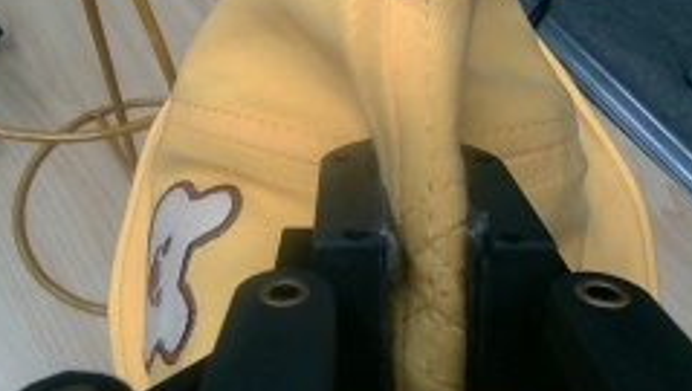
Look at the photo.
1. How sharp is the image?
It is somewhat soft and grainy, with little fine detail.
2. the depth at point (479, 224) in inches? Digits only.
3.3
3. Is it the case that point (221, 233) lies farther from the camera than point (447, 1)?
Yes
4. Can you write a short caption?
A black gripper takes hold of a yellow cloth item.
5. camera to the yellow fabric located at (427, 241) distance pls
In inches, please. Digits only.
3.3
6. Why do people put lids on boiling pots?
A lid traps heat, so the water boils faster and uses less energy.
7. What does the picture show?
A black robotic gripper is pinching a piece of yellow stitched fabric with a white, brown-edged patch, above a light wood-look floor.
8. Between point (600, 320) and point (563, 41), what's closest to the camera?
point (600, 320)
